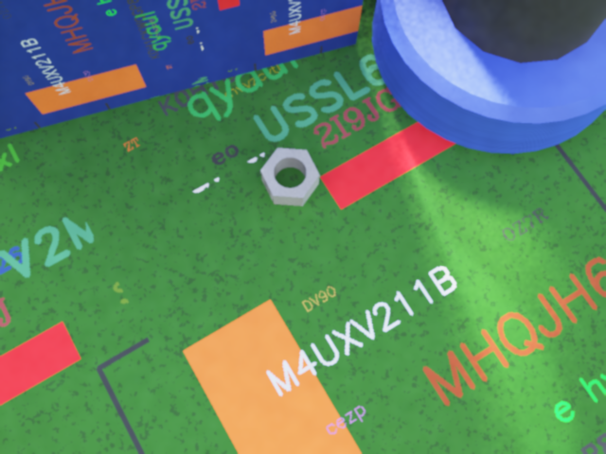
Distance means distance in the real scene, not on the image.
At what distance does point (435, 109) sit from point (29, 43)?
0.463ft

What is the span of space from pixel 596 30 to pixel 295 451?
18.0 cm

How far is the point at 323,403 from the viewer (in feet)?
0.748

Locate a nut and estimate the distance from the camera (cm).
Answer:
(290,161), 24.7 cm

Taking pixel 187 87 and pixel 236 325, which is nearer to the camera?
pixel 236 325

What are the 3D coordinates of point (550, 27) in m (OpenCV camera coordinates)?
(0.080, -0.064, 0.207)

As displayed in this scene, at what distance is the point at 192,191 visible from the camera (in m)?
0.250

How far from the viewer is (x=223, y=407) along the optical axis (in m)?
0.227

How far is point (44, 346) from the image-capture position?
232mm

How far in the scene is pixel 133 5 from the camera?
0.671ft

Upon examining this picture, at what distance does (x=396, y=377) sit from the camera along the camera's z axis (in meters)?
0.231

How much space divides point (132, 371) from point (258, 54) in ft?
0.425

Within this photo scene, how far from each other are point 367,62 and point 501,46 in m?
0.061

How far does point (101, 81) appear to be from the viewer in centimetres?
23.9

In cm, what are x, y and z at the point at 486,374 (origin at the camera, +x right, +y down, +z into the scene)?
(6.6, 5.3, 23.1)

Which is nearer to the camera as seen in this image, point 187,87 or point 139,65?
point 139,65

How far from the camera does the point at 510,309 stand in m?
0.238

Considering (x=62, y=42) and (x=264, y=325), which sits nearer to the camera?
(x=62, y=42)
